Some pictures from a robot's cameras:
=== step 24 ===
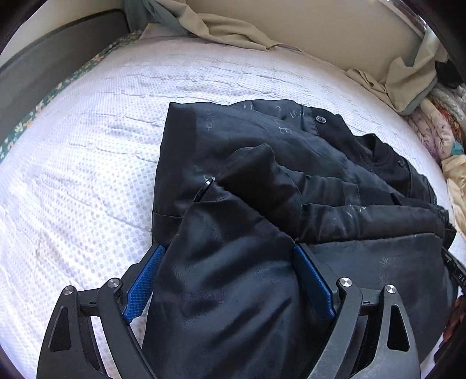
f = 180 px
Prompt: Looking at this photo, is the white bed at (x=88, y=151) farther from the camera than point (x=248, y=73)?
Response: No.

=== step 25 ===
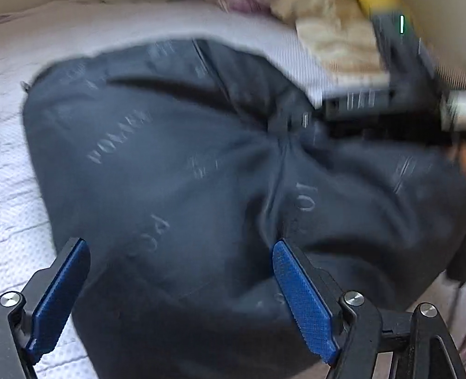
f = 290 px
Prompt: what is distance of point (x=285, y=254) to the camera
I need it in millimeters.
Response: 107 mm.

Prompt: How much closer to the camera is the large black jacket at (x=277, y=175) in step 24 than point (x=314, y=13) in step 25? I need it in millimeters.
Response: 457 mm.

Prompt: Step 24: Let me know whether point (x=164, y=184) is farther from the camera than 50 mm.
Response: Yes.

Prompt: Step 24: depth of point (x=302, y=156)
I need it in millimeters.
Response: 129 mm.

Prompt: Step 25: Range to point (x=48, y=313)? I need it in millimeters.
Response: 63 mm.

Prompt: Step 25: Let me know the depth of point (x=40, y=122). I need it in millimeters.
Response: 214 mm.

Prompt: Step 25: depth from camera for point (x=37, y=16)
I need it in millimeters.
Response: 535 mm.

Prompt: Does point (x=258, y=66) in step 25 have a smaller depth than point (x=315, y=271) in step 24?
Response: No.

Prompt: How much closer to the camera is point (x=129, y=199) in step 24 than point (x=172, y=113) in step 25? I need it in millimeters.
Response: 70 mm.

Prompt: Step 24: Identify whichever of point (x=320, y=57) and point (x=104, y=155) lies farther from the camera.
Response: Point (x=320, y=57).

